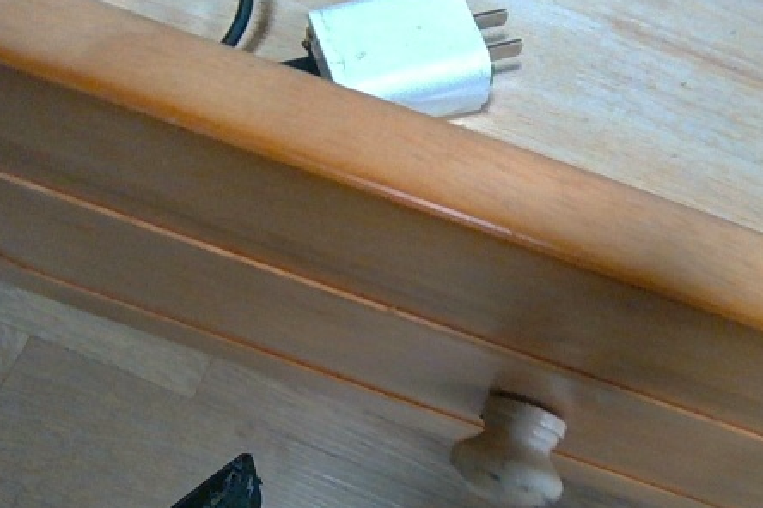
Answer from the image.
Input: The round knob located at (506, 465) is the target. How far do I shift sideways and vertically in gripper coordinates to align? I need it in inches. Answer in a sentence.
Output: It's 0.1 in left and 1.0 in down.
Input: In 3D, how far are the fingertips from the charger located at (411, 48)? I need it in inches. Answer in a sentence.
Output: I'd put it at 5.3 in.
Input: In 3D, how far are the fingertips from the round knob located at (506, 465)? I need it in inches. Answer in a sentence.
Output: I'd put it at 1.5 in.
